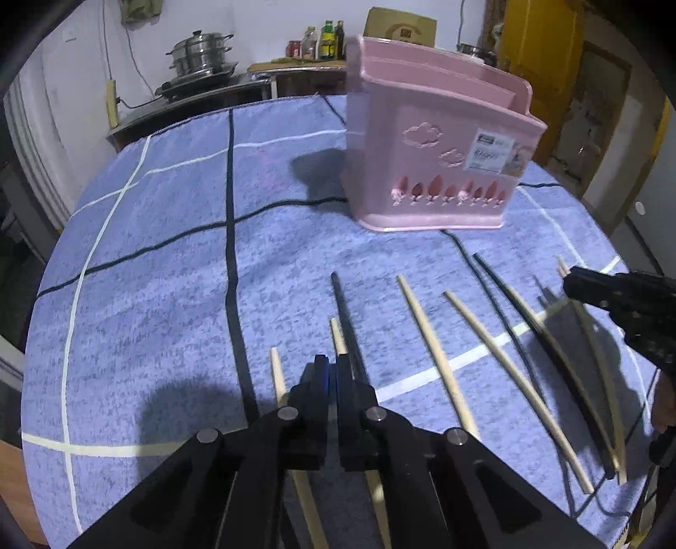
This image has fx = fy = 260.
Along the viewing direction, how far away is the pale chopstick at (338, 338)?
0.138 m
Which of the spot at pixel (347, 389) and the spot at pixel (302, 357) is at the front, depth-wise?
the spot at pixel (347, 389)
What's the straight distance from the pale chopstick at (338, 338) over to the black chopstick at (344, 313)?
0.016 m
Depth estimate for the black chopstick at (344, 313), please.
0.147 m
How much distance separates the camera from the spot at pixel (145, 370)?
0.119 m
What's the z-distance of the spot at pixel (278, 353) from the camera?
0.131 m
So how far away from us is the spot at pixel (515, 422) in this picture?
0.110 m
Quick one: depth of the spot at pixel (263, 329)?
0.138 m
